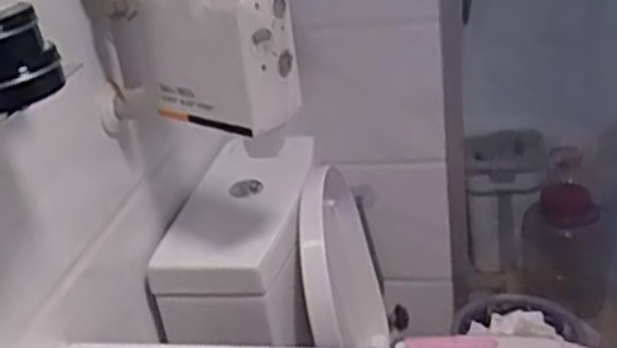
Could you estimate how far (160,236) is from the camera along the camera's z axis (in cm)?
107.1

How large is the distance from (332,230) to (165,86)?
0.494m

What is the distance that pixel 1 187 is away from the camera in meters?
0.736

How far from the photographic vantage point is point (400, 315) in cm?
185.8

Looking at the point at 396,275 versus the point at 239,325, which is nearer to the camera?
the point at 239,325

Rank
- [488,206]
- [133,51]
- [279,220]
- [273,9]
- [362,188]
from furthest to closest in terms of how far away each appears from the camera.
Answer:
[488,206], [362,188], [279,220], [133,51], [273,9]

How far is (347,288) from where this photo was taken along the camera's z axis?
138.7 centimetres

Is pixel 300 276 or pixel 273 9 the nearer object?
pixel 273 9

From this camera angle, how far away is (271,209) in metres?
1.028

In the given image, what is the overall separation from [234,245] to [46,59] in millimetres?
481

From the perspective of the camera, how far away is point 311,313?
1.033 meters

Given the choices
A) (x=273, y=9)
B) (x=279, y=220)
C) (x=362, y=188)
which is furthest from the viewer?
(x=362, y=188)

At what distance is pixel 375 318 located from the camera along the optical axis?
1.437 metres

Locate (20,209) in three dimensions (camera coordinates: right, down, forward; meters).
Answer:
(-0.284, 0.036, 0.772)

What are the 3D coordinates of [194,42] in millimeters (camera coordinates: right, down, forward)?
(-124, -144, 851)

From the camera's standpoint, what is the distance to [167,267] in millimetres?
1009

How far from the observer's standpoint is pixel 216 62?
2.763ft

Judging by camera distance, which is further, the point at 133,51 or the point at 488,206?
the point at 488,206

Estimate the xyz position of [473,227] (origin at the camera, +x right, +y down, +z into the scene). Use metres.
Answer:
(0.459, 0.149, 2.179)

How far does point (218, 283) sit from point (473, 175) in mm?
1478

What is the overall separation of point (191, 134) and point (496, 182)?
1392 mm

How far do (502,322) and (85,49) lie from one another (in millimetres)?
1154

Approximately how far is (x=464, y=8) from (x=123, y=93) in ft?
4.539
